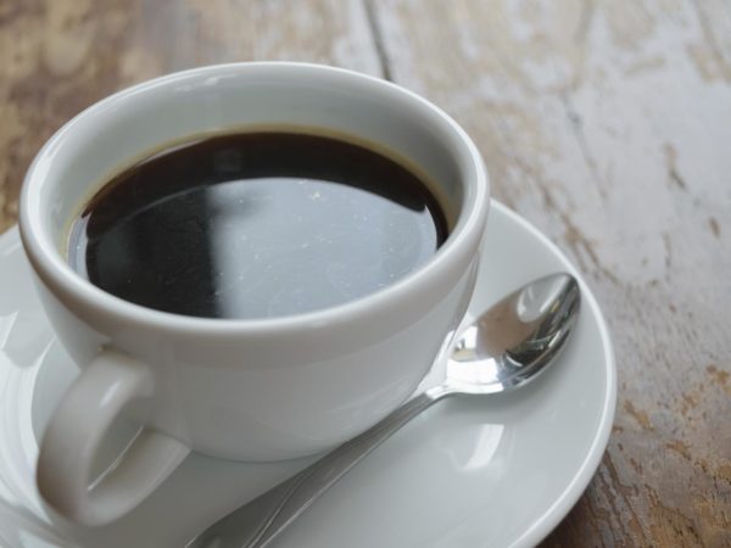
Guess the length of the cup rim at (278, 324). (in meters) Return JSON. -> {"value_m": 0.091}
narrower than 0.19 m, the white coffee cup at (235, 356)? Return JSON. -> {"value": true}
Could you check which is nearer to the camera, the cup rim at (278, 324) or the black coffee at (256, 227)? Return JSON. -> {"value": "cup rim"}
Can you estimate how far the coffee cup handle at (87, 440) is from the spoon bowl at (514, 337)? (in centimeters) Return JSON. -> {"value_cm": 11.8}
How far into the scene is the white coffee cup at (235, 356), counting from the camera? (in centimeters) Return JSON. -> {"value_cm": 27.4}
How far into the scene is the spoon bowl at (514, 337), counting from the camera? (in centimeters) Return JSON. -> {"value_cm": 34.6}
